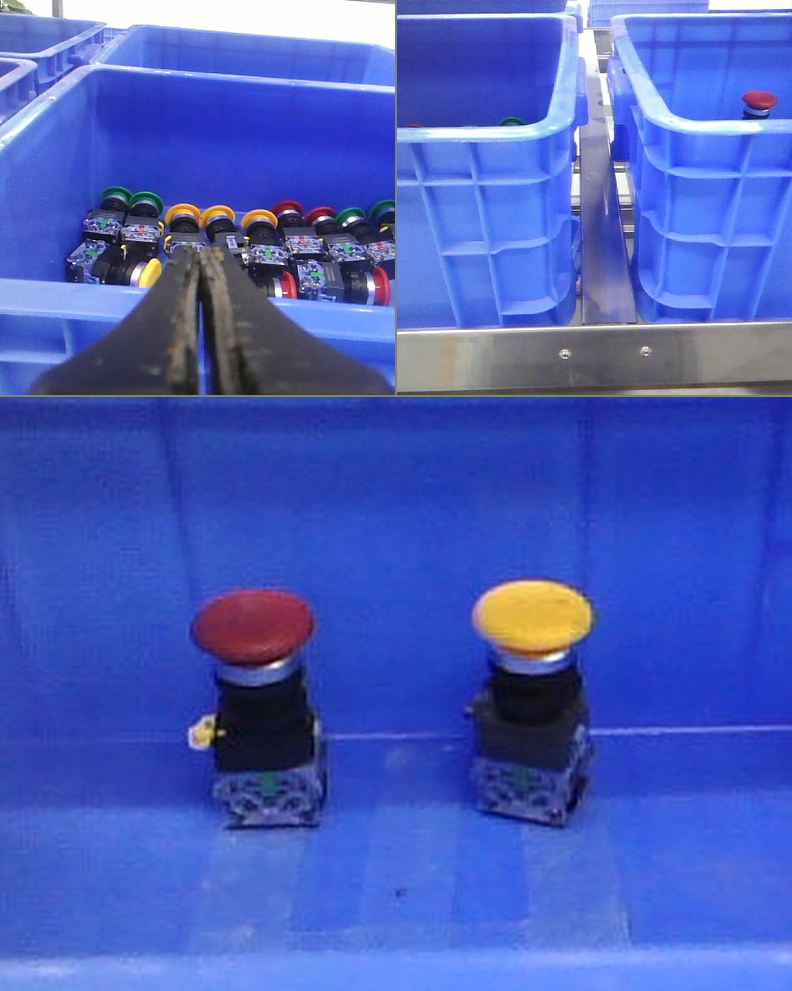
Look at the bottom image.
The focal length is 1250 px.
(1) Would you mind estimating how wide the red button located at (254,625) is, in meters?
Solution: roughly 0.037 meters
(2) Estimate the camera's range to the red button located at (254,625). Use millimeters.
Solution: roughly 387 millimeters
